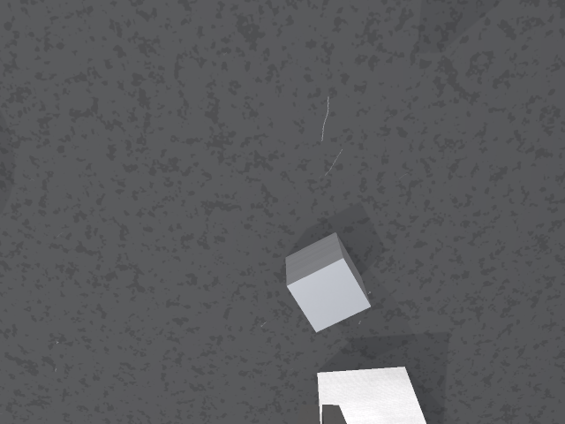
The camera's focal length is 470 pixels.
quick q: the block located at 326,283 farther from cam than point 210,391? No
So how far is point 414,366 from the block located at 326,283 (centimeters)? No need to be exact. Approximately 8 centimeters.
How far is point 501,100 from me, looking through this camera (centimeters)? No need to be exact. The depth is 19 centimeters.
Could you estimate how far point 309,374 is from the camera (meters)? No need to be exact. The camera is 0.24 meters from point 309,374.
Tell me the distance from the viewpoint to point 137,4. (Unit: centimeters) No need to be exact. I'd estimate 18 centimeters.
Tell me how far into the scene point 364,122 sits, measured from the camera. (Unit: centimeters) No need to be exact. Its depth is about 19 centimeters.
